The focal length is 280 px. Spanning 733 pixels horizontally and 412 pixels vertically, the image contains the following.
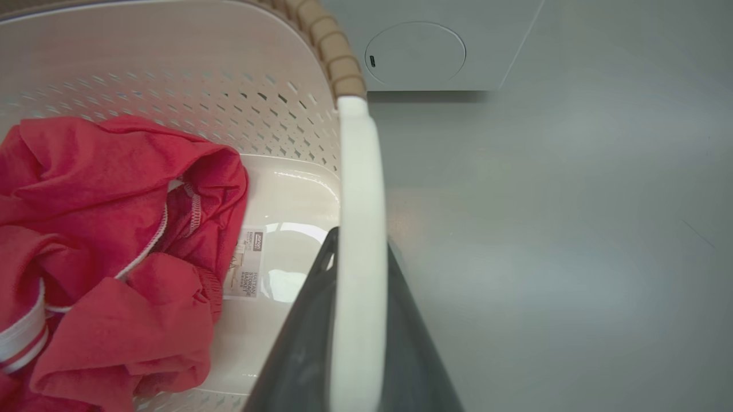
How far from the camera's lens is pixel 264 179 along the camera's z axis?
226 millimetres

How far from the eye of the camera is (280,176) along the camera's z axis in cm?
22.7

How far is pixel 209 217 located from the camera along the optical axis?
208 mm

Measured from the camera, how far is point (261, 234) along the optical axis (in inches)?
8.68

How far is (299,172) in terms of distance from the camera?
0.740ft

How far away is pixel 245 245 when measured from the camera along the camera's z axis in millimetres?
219

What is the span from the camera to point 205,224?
0.207 meters

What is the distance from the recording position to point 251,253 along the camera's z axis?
21.9 centimetres
